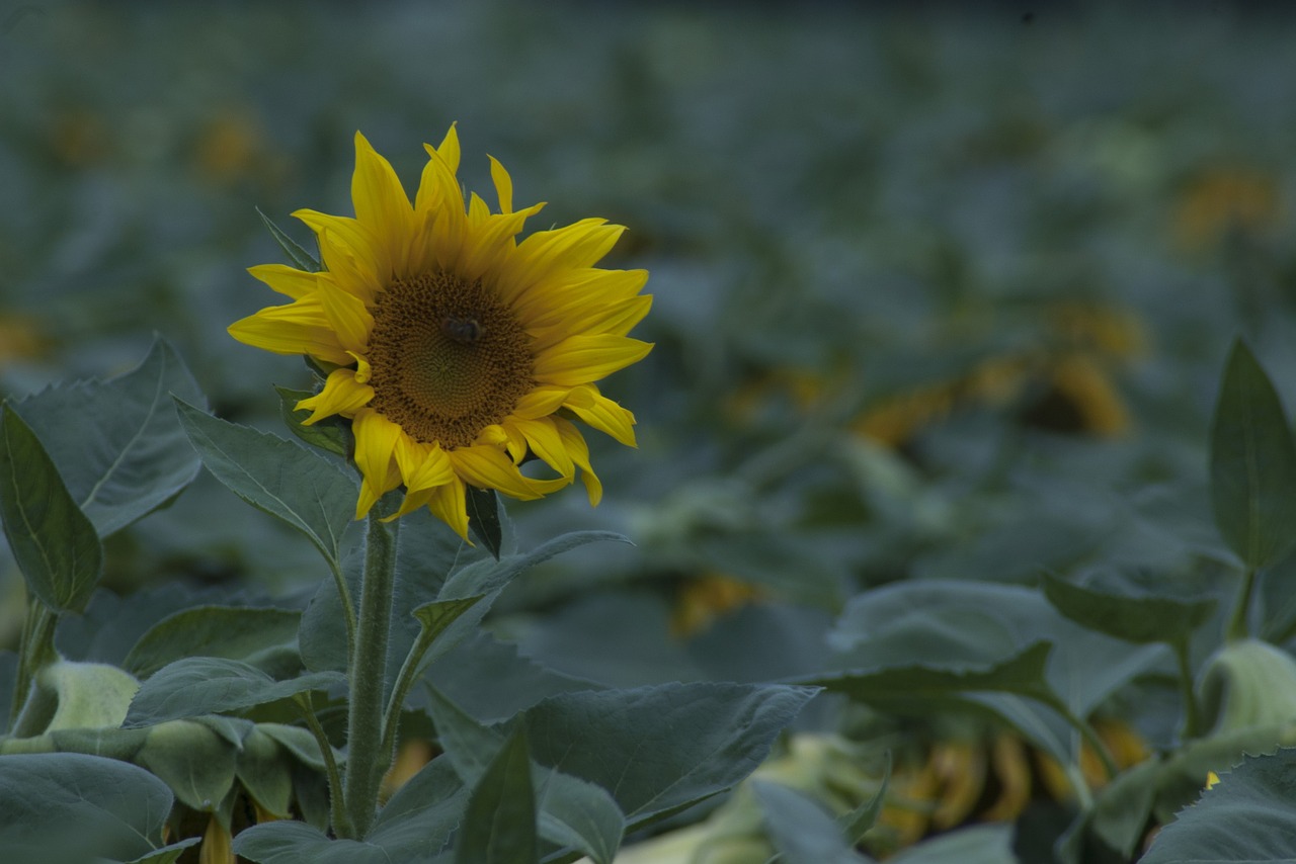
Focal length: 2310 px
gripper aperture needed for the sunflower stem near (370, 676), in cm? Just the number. 1.4
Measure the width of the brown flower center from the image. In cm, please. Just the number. 6.5
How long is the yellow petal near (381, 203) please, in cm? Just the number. 5.6
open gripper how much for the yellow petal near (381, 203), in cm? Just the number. 2.0
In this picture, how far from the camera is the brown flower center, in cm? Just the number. 87.6
